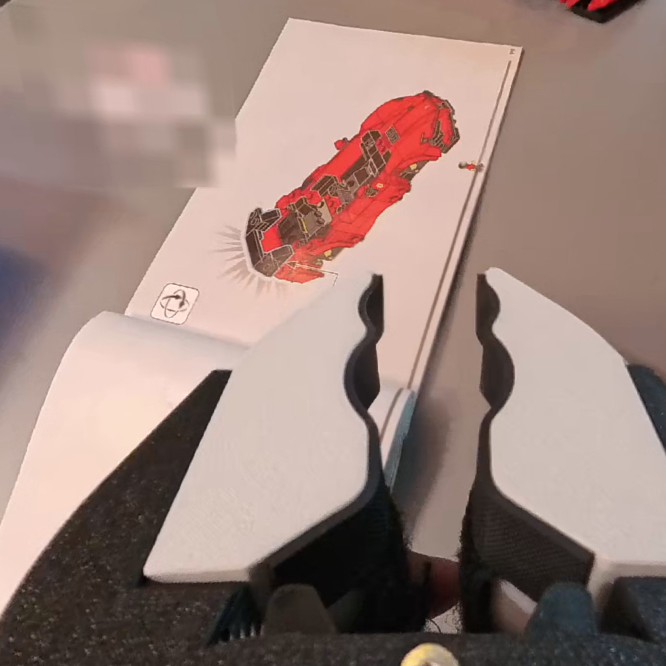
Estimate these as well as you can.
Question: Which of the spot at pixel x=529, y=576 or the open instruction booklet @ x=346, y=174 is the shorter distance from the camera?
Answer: the spot at pixel x=529, y=576

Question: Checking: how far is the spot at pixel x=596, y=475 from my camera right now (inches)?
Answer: 2.7 in

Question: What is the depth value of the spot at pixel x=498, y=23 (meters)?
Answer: 0.250 m

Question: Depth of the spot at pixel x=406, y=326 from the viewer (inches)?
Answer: 7.9 in

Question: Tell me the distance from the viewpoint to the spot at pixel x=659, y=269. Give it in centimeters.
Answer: 18.3 cm

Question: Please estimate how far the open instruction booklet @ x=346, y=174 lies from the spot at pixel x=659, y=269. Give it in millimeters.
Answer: 139 mm

